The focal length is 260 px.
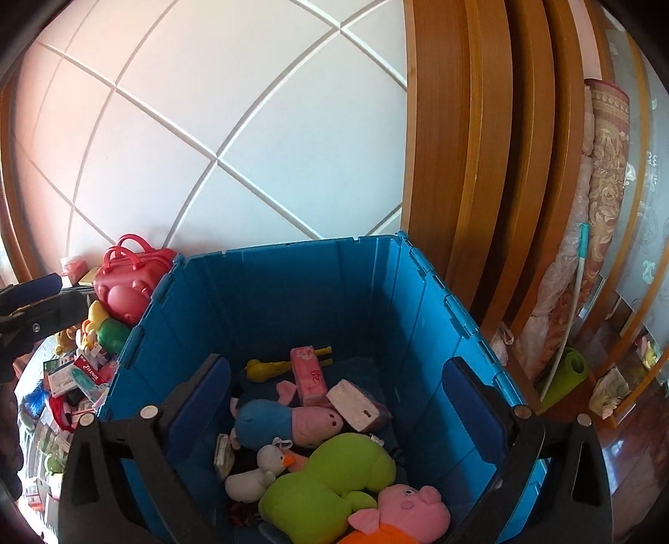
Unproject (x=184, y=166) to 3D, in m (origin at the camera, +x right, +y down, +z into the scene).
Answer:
(-0.361, -0.285, 0.499)

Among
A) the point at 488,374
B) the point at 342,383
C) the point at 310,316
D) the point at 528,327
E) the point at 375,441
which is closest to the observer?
the point at 488,374

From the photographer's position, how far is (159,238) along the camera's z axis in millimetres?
598

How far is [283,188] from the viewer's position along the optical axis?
561mm

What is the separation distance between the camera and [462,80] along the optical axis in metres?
0.331

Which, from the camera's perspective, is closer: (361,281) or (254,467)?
(254,467)

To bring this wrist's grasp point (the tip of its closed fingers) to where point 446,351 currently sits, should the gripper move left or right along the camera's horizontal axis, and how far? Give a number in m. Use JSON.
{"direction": "right", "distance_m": 0.130}

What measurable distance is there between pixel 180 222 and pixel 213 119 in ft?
0.922

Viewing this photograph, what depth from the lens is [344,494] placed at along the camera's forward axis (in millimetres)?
250

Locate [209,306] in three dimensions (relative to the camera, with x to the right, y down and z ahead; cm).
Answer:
(-22.9, 4.1, 43.5)

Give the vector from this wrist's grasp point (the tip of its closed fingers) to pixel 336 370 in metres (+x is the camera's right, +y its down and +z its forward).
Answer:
(0.004, 0.150, 0.408)

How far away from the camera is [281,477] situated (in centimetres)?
27.9

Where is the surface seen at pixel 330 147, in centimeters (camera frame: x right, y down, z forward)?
(-0.8, -30.2, 51.2)

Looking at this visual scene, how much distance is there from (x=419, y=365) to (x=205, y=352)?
13.70 inches

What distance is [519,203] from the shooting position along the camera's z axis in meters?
0.445

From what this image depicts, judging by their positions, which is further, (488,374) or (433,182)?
(433,182)

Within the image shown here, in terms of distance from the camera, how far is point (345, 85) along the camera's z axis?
0.428 m

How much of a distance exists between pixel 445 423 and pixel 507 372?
11.9 centimetres

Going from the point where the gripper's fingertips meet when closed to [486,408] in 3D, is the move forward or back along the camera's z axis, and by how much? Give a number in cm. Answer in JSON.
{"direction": "back", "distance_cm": 6.0}

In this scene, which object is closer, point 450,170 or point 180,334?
point 180,334

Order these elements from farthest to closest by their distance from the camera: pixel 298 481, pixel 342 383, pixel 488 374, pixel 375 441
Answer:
1. pixel 342 383
2. pixel 375 441
3. pixel 298 481
4. pixel 488 374

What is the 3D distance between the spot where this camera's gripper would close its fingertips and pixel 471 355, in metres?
0.171

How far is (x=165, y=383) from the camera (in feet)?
0.854

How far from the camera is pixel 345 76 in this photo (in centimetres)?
41.6

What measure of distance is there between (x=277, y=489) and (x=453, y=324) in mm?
308

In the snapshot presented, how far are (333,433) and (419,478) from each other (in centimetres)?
16.1

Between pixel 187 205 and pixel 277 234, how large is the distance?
0.251 metres
